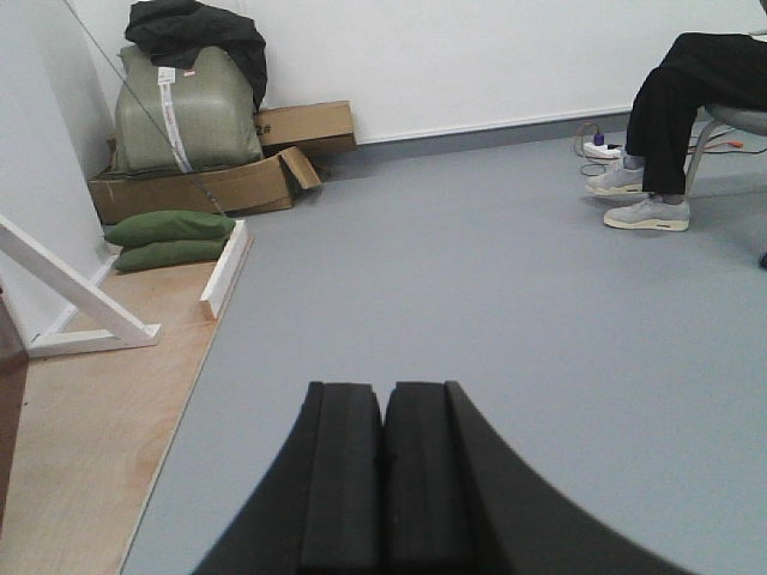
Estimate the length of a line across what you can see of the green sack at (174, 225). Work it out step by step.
Physical size ≈ 47.9 cm
Edges: (105, 233), (233, 220)
Apparent size = √((233 - 105)² + (233 - 220)²) = 129 px
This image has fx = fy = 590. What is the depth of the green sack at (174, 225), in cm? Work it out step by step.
Depth = focal length × physical size / apparent size = 590 × 47.9 / 129 = 219.1 cm
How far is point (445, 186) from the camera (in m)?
2.811
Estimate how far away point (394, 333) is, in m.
1.773
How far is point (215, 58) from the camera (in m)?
2.706
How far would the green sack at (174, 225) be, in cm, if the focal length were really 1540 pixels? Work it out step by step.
Depth = focal length × physical size / apparent size = 1540 × 47.9 / 129 = 571.8 cm
